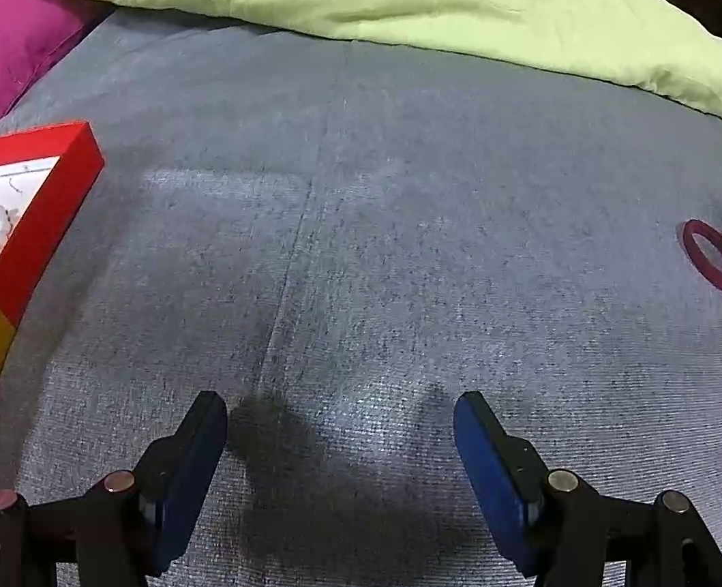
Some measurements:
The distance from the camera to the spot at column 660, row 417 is 128mm.
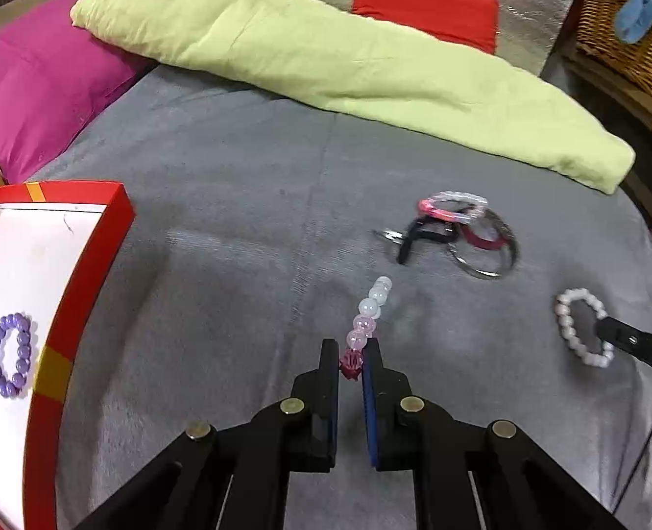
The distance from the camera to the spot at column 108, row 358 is 126mm.
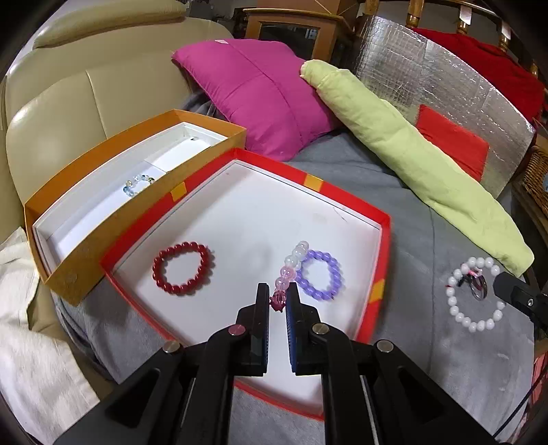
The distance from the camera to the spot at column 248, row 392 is 119mm.
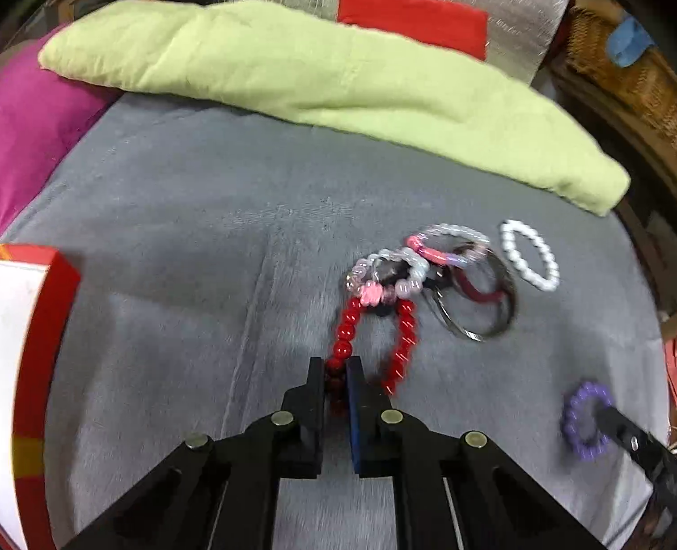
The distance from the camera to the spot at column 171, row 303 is 128mm.
